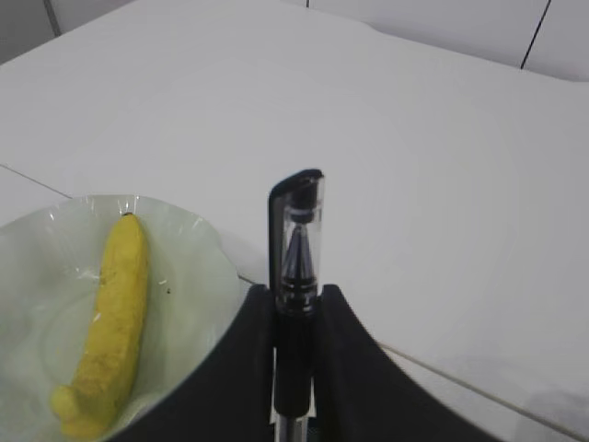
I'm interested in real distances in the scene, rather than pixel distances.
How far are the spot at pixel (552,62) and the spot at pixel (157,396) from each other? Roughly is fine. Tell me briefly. Roughly 31 inches in a straight line.
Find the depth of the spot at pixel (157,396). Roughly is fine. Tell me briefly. 12 inches.
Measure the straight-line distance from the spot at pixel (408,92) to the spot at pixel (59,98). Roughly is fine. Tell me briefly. 19 inches or so.
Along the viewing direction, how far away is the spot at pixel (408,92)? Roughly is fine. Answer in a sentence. The camera is 27 inches from the spot at pixel (408,92).
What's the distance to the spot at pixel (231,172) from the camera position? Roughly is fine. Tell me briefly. About 21 inches.
